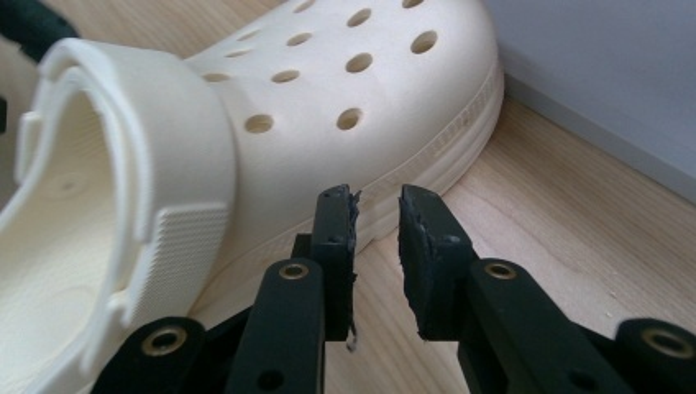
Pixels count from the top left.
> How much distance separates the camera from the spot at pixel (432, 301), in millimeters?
approx. 77 millimeters
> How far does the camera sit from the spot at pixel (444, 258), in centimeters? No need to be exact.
approx. 7 centimeters
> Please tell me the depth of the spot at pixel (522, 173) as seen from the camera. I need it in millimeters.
approx. 157 millimeters
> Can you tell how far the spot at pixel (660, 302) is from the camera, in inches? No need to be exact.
approx. 5 inches
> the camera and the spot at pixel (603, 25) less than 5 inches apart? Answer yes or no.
no
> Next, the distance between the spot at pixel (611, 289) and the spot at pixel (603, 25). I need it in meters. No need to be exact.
approx. 0.13 meters
